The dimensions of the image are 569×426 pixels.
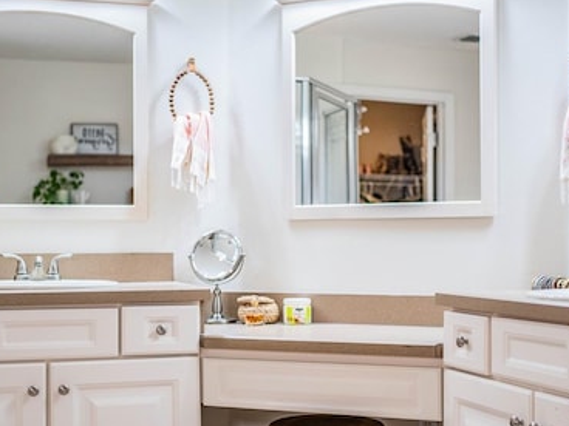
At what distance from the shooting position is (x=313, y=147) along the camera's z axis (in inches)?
118

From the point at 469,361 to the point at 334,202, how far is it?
885 millimetres

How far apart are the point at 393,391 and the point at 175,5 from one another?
1573 millimetres

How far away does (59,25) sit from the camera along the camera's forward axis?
120 inches

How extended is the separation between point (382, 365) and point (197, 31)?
1401 millimetres

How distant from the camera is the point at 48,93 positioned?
3.04 metres

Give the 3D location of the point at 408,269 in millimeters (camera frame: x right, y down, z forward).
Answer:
(413, 187, 2898)

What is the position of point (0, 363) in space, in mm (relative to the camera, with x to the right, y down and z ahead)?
(-817, 434, 2504)

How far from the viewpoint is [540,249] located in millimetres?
2763

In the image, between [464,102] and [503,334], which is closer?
[503,334]

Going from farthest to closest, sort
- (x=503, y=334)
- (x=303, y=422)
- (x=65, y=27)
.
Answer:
(x=65, y=27) > (x=303, y=422) > (x=503, y=334)

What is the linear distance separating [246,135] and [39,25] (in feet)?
2.64

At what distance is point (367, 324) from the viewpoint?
2901mm

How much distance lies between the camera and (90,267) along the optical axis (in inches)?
118

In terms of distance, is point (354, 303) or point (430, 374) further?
point (354, 303)

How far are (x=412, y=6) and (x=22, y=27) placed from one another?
133 centimetres

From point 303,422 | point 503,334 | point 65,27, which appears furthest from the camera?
point 65,27

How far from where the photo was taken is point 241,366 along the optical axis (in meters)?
2.58

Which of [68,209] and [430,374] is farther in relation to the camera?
[68,209]

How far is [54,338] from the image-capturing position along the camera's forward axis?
2534mm

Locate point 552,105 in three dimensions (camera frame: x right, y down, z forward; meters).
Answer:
(0.84, -0.34, 2.76)

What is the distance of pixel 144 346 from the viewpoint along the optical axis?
2.58 m

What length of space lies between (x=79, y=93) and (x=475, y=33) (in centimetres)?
135
